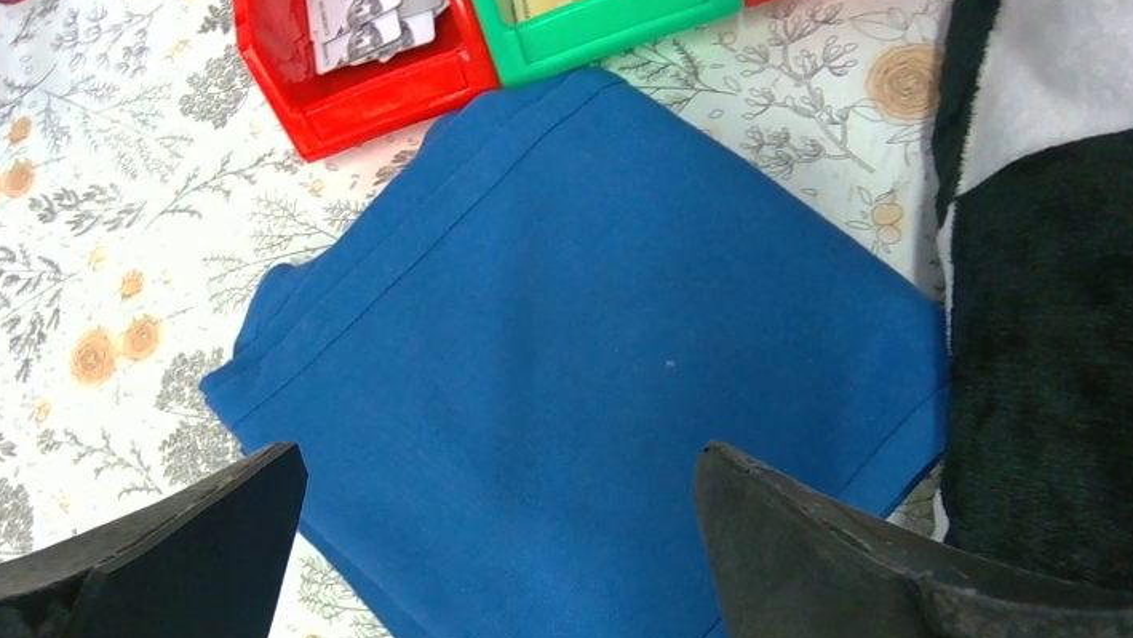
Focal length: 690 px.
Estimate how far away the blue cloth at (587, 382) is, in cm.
33.1
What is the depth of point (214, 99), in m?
0.450
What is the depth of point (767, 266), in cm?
29.3
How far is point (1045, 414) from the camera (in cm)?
19.5
